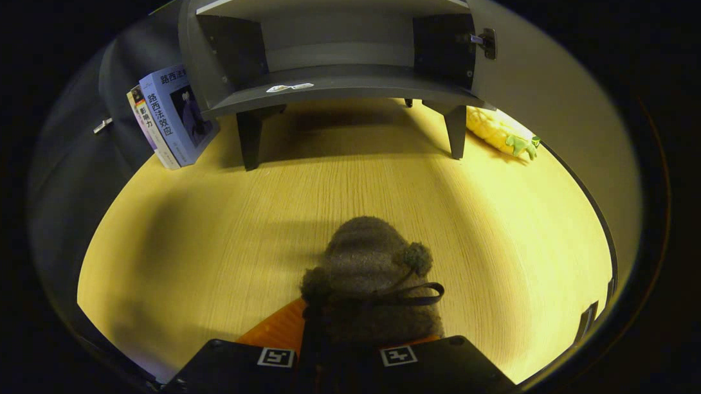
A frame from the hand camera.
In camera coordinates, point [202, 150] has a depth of 36.7 cm.
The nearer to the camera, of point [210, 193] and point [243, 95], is point [243, 95].
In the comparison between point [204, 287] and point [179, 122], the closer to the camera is point [204, 287].
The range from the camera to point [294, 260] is 19.0 cm.
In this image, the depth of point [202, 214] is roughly 23.1 cm.
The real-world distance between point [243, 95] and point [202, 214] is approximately 19.1 cm.
